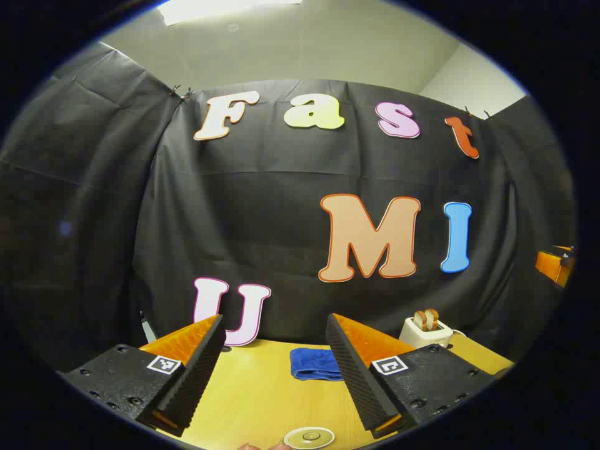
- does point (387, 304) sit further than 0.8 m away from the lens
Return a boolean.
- false
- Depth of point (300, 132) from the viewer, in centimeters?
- 69.5 cm
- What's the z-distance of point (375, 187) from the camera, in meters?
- 0.615 m
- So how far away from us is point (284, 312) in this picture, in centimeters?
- 62.1 cm
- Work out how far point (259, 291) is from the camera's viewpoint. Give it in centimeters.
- 63.6 cm
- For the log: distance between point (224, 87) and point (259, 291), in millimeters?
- 1248 mm
